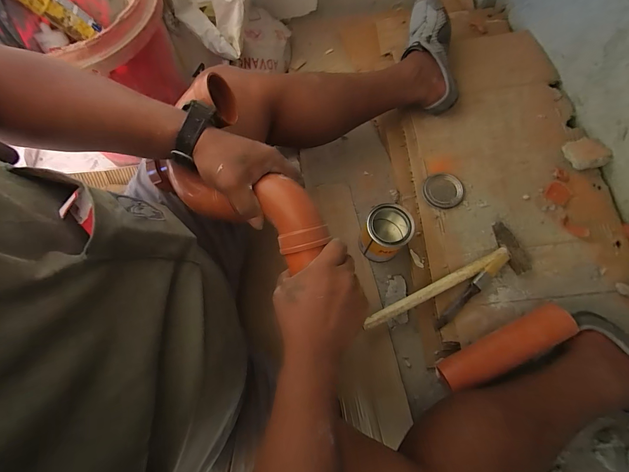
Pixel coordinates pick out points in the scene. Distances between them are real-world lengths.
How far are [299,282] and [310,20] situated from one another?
31.92 inches

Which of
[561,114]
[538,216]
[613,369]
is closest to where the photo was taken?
[613,369]

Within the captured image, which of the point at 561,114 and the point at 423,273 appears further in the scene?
the point at 561,114

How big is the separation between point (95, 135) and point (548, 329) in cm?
65.4

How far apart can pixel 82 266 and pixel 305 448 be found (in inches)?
8.45

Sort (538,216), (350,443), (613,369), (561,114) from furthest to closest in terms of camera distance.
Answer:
(561,114) > (538,216) > (613,369) > (350,443)

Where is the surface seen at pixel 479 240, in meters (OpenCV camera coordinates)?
(0.308, 0.008, 0.547)

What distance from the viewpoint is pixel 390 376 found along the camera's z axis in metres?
0.47

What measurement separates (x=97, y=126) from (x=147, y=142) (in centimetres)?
4.8

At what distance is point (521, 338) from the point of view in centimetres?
45.3

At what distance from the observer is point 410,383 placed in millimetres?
510

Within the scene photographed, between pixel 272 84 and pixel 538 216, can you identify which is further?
pixel 538 216

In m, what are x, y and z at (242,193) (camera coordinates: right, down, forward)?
(-0.079, -0.047, 0.320)

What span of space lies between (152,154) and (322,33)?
670 mm

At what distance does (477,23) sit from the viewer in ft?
2.46

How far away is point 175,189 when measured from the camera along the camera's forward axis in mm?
403

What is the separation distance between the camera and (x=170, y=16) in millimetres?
582

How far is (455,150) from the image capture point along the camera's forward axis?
60.8cm

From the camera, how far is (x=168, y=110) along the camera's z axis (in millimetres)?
316

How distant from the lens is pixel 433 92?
0.59 m

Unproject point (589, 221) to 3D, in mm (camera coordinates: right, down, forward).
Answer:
(510, -27, 544)

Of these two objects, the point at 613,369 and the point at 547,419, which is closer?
the point at 547,419

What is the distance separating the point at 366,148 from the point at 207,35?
1.307 ft
